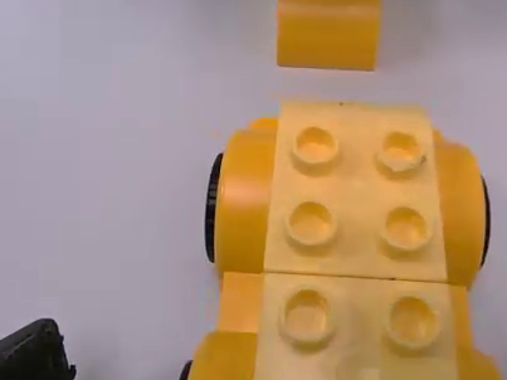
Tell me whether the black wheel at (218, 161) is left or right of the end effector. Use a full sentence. Relative to the end effector, the black wheel at (218, 161) falls on the left.
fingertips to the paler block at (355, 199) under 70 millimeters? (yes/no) yes
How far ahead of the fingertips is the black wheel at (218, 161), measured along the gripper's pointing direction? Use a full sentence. Only counting the approach direction, the black wheel at (218, 161) is forward of the fingertip plane by 28 millimeters.
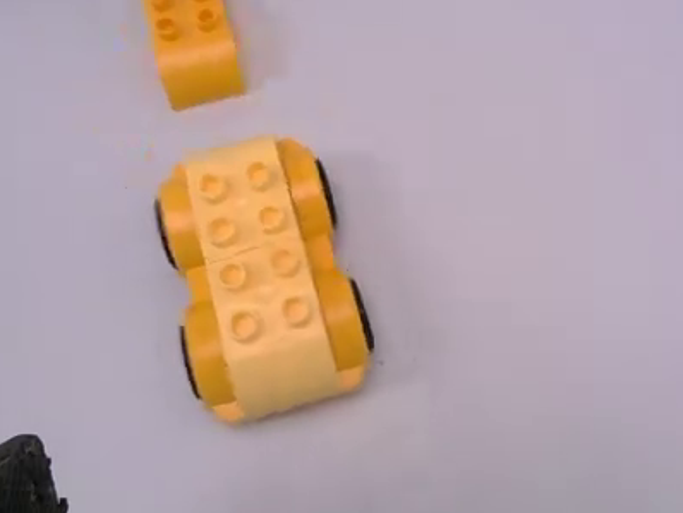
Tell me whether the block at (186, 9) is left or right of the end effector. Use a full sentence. Relative to the end effector, the block at (186, 9) falls on the left.
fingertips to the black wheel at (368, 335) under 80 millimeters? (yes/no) no
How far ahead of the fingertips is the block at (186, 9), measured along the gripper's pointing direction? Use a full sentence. Only counting the approach direction, the block at (186, 9) is forward of the fingertip plane by 209 millimeters.
